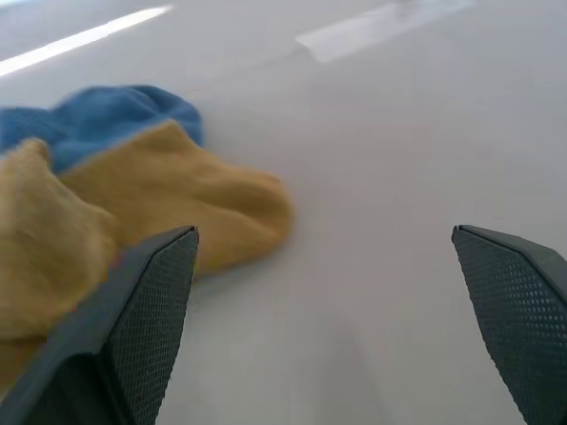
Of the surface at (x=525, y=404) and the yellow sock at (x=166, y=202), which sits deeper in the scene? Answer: The more distant is the yellow sock at (x=166, y=202).
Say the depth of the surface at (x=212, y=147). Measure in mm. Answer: It's 240 mm away.
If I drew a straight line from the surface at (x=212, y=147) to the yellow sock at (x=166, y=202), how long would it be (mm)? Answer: Straight line: 69 mm.
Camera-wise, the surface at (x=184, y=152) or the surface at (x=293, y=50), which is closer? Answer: The surface at (x=184, y=152), it seems.
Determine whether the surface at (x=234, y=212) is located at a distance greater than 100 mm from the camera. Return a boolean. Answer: true
